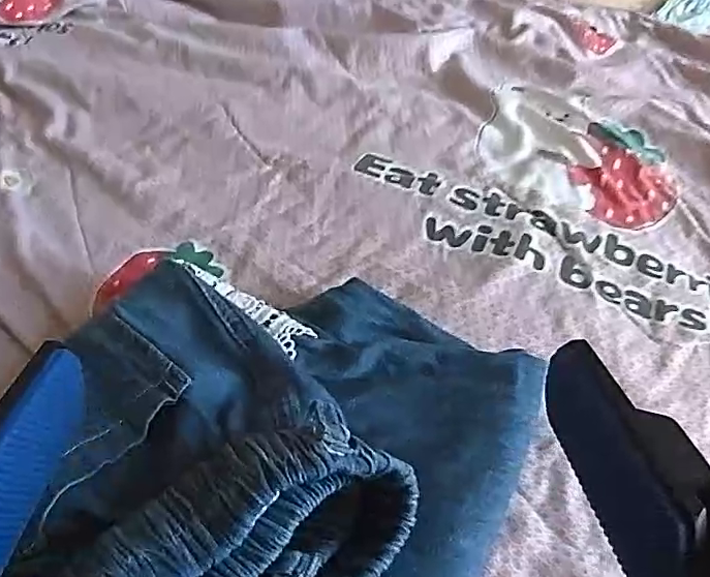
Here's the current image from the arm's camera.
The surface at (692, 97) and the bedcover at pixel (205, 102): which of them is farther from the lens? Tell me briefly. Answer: Looks like the surface at (692, 97).
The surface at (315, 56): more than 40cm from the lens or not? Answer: yes
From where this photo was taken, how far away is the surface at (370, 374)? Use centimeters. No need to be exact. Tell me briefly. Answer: Its depth is about 27cm.
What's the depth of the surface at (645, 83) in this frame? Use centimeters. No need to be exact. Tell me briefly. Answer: Close to 51cm.
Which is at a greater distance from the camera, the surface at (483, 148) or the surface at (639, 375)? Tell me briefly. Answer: The surface at (483, 148), it's more distant.
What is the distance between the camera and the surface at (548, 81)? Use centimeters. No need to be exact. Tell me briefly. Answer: About 47cm from the camera.
